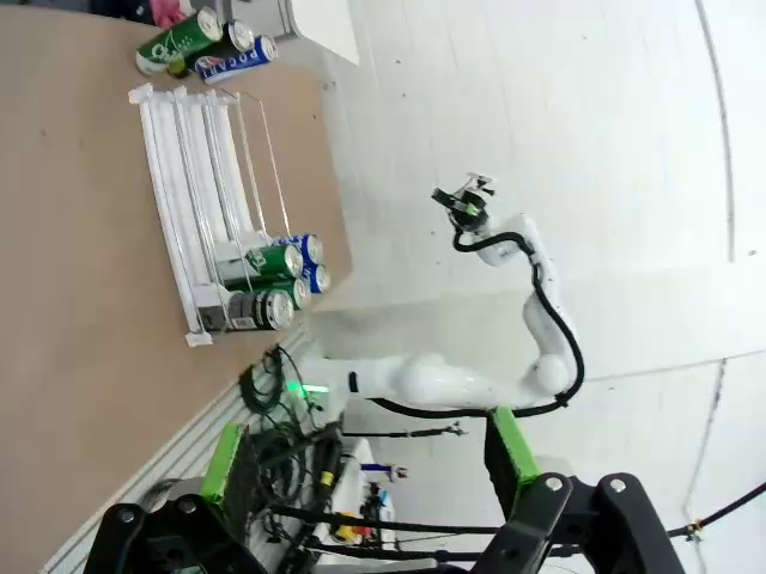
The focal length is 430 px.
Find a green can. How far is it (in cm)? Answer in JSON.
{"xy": [269, 263], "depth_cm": 61.4}
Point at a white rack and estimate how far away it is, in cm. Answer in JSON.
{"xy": [208, 227], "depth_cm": 64.3}
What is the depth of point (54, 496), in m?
0.327
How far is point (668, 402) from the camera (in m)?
2.116
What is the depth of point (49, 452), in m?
0.337
